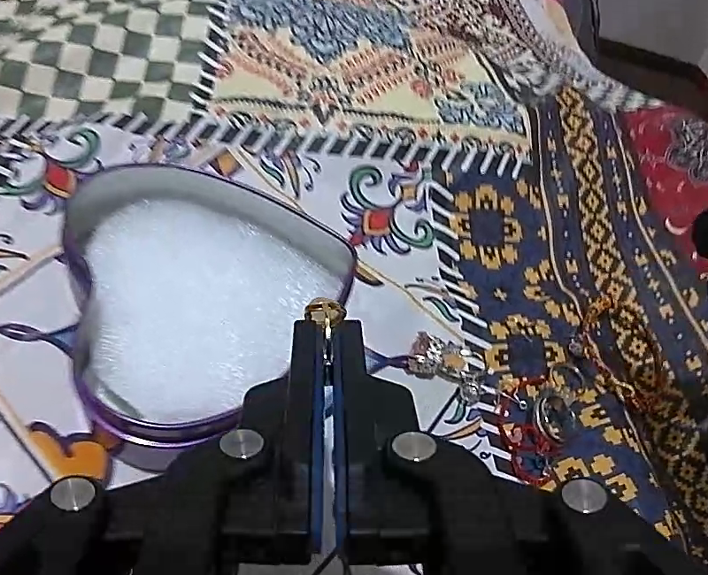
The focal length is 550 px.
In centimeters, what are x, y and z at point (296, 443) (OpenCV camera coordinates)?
(-0.9, 2.6, 8.6)

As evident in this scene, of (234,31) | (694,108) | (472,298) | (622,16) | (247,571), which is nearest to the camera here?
(247,571)

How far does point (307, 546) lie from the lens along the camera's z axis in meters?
0.074

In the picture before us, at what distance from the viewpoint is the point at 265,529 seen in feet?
0.239

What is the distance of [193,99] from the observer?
0.783 feet

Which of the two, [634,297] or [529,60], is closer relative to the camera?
[634,297]

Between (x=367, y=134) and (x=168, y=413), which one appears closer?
(x=168, y=413)

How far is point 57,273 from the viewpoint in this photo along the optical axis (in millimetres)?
179

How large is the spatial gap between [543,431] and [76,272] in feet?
0.591

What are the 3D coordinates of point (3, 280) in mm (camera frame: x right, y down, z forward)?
(-127, 2, 169)

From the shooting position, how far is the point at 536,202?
27.6 centimetres

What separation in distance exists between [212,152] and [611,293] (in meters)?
0.214

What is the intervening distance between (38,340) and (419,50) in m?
0.253

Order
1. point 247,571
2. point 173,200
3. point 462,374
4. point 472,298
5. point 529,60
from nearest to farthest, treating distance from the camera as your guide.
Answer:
1. point 247,571
2. point 173,200
3. point 462,374
4. point 472,298
5. point 529,60

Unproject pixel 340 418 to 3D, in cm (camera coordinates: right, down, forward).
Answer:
(-0.2, 2.3, 9.3)

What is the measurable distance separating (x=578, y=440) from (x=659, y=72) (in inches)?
87.01

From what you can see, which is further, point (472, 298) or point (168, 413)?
point (472, 298)

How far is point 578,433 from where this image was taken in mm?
202

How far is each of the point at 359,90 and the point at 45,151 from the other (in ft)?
0.500

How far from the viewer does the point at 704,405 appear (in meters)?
0.219

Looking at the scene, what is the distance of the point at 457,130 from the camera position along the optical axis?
0.262 meters

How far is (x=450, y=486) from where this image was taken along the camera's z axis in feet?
0.247

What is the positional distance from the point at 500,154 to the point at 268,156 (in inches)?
4.67
